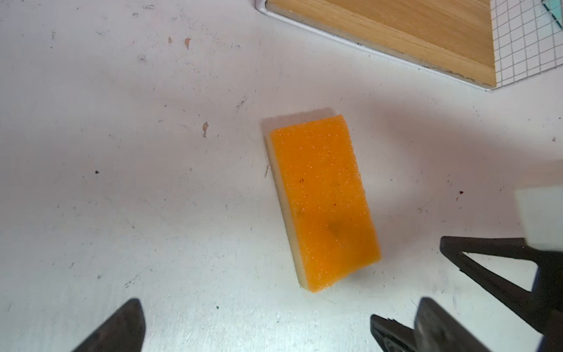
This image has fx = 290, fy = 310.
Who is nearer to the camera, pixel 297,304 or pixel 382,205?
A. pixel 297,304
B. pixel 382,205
A. pixel 297,304
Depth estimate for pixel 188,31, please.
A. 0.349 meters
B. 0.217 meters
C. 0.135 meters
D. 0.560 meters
B. 0.217 meters
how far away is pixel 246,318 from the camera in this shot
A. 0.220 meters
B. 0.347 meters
A. 0.220 meters
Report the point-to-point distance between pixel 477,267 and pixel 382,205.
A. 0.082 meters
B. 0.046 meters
A. 0.082 meters
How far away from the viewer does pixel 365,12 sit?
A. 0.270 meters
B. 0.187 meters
A. 0.270 meters
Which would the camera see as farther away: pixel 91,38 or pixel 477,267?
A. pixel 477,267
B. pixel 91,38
A. pixel 477,267
